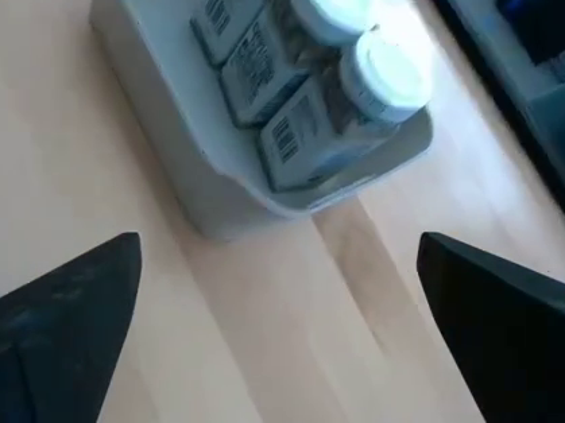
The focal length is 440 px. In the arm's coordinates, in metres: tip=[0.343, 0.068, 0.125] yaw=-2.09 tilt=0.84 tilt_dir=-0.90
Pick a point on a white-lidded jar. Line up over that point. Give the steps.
White-lidded jar: at (316, 20)
Where the gripper would land: (162, 314)
Gap right in the picture: about 0.040 m
Gap up in the picture: about 0.123 m
Picture right, in the arm's axes = (cos(yaw), sin(yaw)) = (cos(-2.09), sin(-2.09)) = (-0.496, -0.868)
Picture up, in the arm's axes = (-sin(yaw), cos(yaw)) = (0.868, -0.496)
Move = gap right * picture right + gap up * picture up = 0.040 * (-0.496, -0.868) + 0.123 * (0.868, -0.496) = (0.087, -0.096) m
Goal = tip + move = (0.343, 0.068) + (0.087, -0.096) = (0.430, -0.028) m
Distance to move = sqrt(0.087^2 + (-0.096)^2) = 0.130 m
Lined up to begin with (within 0.02 m)? 0.130 >= 0.02, so no
